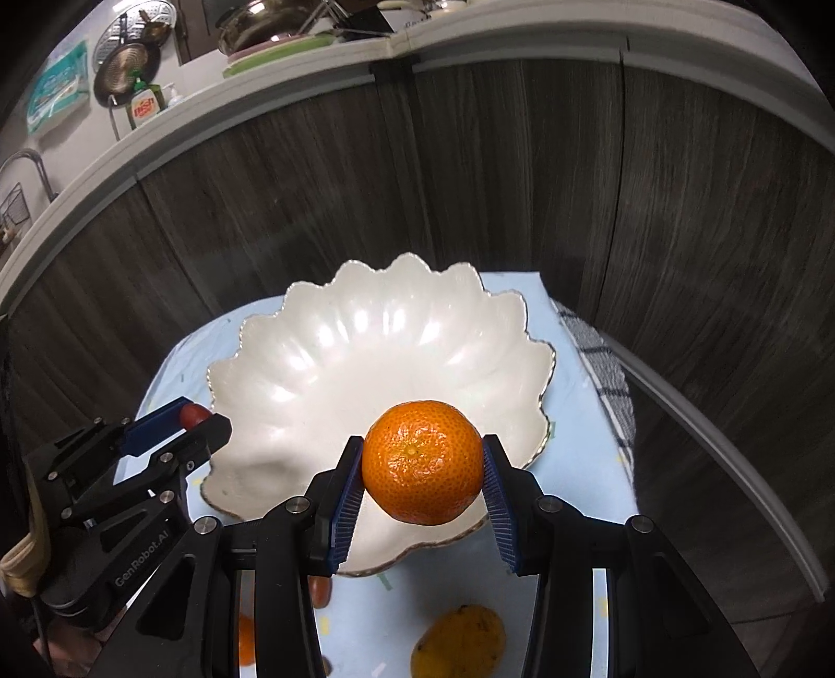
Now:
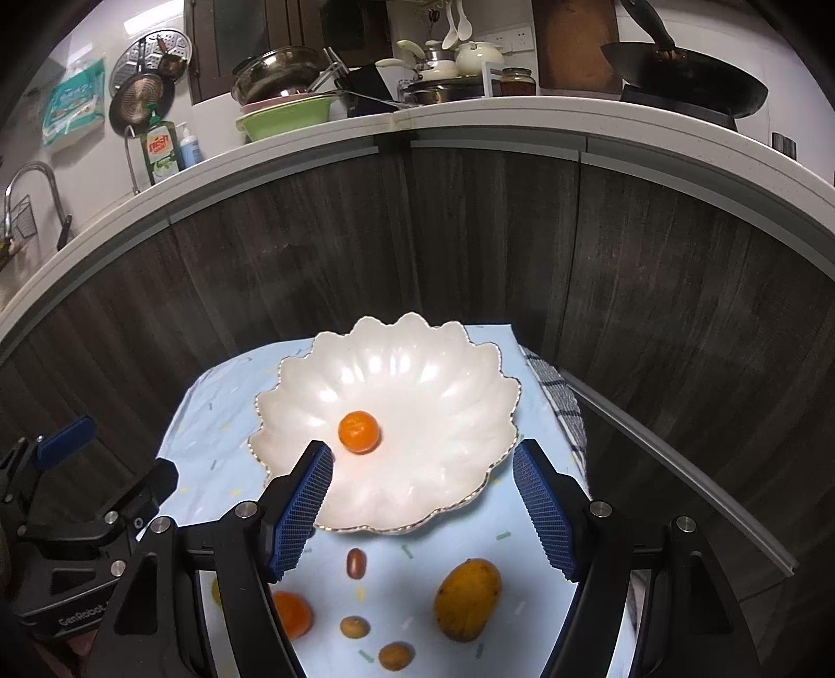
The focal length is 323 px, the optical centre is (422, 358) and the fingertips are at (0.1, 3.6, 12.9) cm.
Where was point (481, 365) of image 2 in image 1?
[499, 323]
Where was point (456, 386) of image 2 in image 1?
[465, 350]
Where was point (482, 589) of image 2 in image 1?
[477, 652]
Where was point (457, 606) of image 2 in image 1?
[439, 669]
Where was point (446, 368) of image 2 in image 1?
[454, 327]
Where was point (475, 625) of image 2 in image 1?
out of view
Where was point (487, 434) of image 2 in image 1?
[506, 420]
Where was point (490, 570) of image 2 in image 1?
[490, 627]
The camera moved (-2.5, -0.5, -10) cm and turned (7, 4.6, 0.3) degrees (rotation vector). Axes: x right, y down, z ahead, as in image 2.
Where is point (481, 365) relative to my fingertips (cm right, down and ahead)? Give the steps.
In image 1: (499, 323)
Lens distortion: small
With the camera's turn undone = (499, 323) rotated by (-7, -4.6, -0.3) degrees = (472, 363)
Shift in x = 472 - 481 = -9 px, too small to triangulate
Depth by eye ~ 36.4 cm
Right of the camera ~ 6.8 cm
Down from the camera ~ 0.8 cm
From the fingertips = (right, down, depth) - fingertips = (6.8, 0.8, 36.4) - (0.1, 3.6, 12.9) = (6.7, -2.8, 23.5) cm
Is that point where the fingertips would close? no
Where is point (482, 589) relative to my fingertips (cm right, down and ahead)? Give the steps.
In image 1: (477, 652)
Lens distortion: too large to triangulate
Depth by eye ~ 19.9 cm
Right of the camera ~ 4.7 cm
Down from the camera ~ 17.8 cm
From the fingertips = (right, down, depth) - fingertips = (4.7, 17.8, 19.9) - (0.1, 3.6, 12.9) = (4.6, 14.2, 7.0) cm
Is that point where the fingertips would close? no
